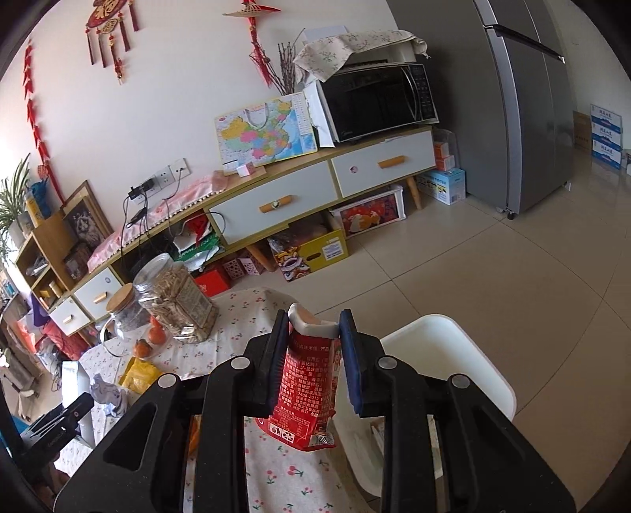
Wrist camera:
camera-to-white chair seen at (439, 349) distance:
35.7 centimeters
depth separation the red instant-noodle cup seen at (310, 387) to the microwave seen at (378, 103):
62.8 centimeters
camera depth of the sideboard seen at (315, 185):
88.7 centimeters
the microwave seen at (378, 103) to the white chair seen at (439, 349) dist:
80.8 centimeters
